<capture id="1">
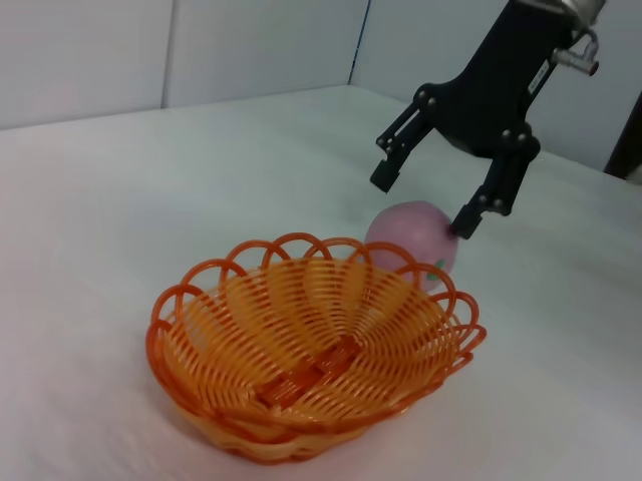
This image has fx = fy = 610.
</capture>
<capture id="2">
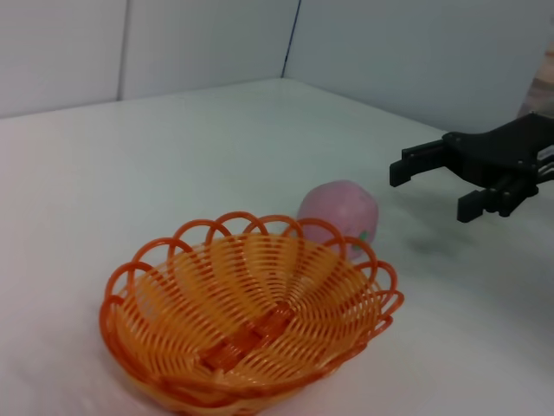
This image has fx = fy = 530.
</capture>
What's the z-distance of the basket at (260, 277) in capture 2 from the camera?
about 0.324m
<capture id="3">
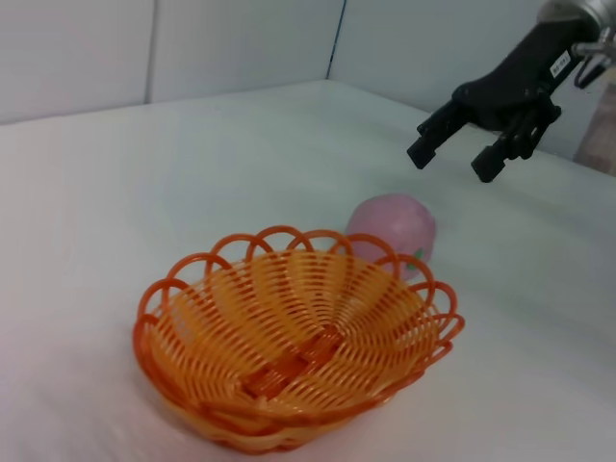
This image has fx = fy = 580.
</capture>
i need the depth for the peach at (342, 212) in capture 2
about 0.368m
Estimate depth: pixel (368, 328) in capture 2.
about 0.259m
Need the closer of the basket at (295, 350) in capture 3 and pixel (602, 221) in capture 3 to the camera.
the basket at (295, 350) in capture 3
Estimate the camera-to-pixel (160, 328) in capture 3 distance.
about 0.255m
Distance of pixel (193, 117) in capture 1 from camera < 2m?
yes
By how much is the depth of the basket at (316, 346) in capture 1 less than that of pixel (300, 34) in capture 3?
0.459m
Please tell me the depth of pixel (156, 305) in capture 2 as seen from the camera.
about 0.272m
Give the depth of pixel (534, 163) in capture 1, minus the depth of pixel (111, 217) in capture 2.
0.356m
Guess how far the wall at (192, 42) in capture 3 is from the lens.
about 0.614m
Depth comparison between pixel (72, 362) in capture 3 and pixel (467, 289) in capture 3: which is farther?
pixel (467, 289) in capture 3
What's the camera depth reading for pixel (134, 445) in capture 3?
about 0.231m
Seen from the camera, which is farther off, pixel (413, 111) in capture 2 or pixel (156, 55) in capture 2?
pixel (413, 111) in capture 2
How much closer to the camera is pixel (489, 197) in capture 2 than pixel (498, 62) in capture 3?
0.391m
